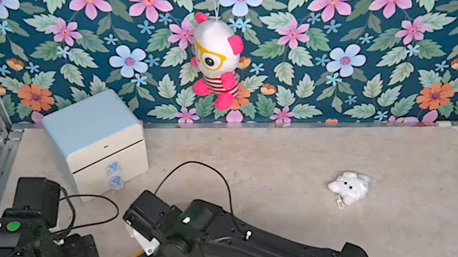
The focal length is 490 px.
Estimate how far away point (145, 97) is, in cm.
120.5
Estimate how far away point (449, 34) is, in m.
1.065
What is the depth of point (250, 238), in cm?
63.9
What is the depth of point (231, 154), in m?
1.172
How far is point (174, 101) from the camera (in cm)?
121.2
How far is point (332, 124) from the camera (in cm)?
126.7
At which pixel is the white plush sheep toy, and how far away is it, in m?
(350, 188), 1.063 m
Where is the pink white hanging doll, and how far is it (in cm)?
(218, 48), 98.1 cm
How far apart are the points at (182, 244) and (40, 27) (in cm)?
64.5
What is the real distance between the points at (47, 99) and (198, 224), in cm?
70.3
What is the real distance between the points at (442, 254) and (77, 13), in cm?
91.4
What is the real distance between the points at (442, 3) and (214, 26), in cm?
47.8
